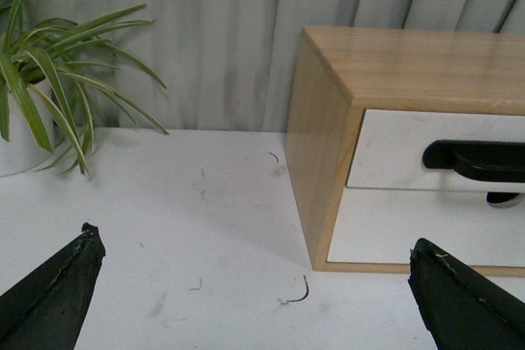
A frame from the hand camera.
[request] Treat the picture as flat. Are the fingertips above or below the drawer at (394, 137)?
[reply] below
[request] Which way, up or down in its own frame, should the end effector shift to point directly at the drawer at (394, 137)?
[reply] down
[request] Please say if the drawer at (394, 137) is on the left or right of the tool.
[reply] right
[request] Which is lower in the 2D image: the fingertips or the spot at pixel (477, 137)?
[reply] the fingertips
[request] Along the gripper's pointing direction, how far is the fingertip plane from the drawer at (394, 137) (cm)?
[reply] 21.9 cm
